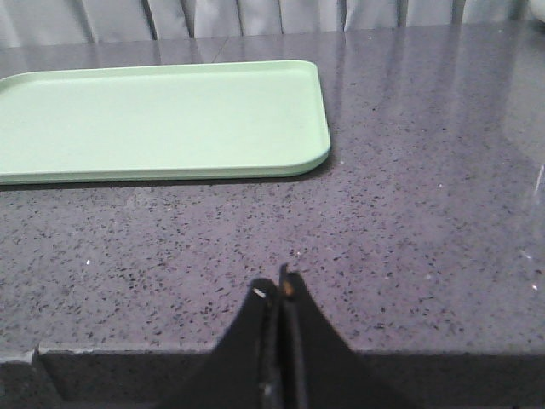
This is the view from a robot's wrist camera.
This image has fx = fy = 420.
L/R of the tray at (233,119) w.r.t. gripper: left
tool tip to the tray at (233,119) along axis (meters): 0.29
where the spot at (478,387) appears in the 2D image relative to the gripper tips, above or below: below
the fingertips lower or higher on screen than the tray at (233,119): lower
